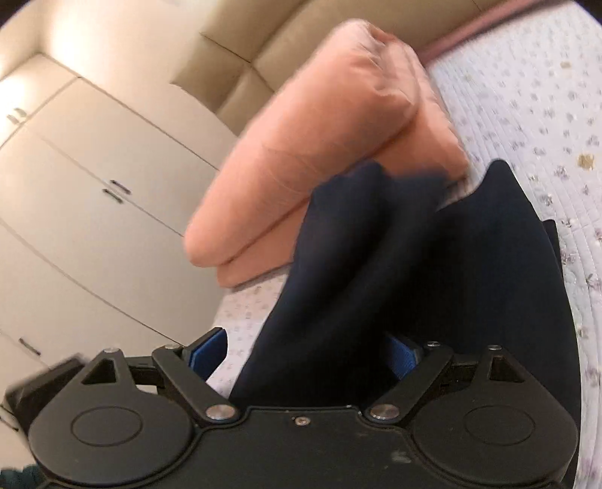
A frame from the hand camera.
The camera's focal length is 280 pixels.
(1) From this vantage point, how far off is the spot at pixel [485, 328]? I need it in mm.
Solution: 145 mm
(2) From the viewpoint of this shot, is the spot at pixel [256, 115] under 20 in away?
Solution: nope
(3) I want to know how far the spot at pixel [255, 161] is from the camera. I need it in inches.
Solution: 16 in
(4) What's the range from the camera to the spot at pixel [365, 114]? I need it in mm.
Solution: 292 mm
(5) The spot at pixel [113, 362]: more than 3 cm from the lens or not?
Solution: yep
